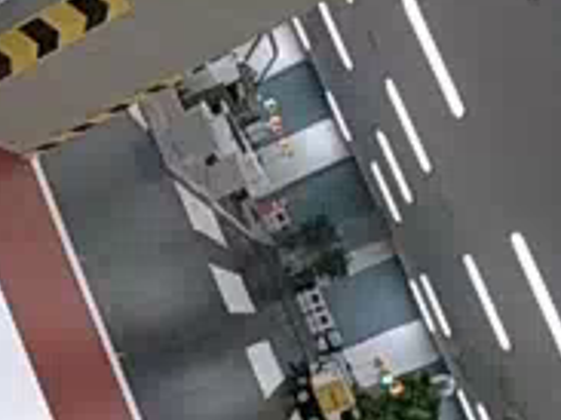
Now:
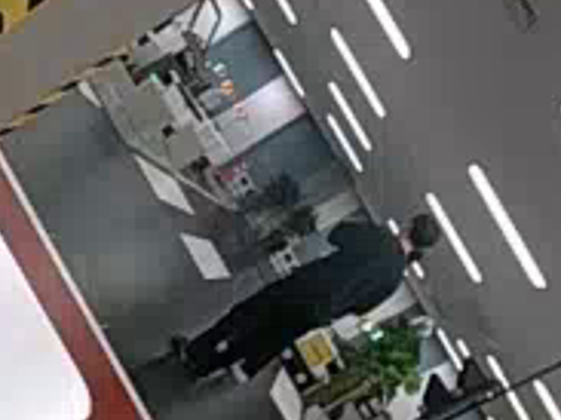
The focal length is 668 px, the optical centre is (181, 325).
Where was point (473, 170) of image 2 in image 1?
[516, 238]
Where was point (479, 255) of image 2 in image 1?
[511, 324]
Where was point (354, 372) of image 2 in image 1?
out of view
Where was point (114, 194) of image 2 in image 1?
[149, 218]
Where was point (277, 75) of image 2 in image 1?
[326, 116]
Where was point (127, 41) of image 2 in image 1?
[182, 70]
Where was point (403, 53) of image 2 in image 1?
[456, 111]
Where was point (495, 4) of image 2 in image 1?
[559, 75]
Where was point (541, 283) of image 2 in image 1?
out of view
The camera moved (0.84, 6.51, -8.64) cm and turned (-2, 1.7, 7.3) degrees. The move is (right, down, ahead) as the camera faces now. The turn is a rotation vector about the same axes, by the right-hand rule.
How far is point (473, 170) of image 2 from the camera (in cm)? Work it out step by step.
Match in image 1: (516, 238)
Lens distortion: small
Corrected for the turn = (516, 238) rotated by (2, -1.7, -7.3) degrees = (479, 175)
Disparity in x = 479 - 473 = 6 px, too small to triangulate
Estimated depth ≈ 603.3 cm
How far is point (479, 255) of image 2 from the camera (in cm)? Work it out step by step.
Match in image 1: (511, 324)
Lens distortion: small
Corrected for the turn = (511, 324) rotated by (2, -1.7, -7.3) degrees = (483, 261)
Disparity in y = 261 - 255 = 6 px, too small to triangulate
Estimated depth ≈ 757.9 cm
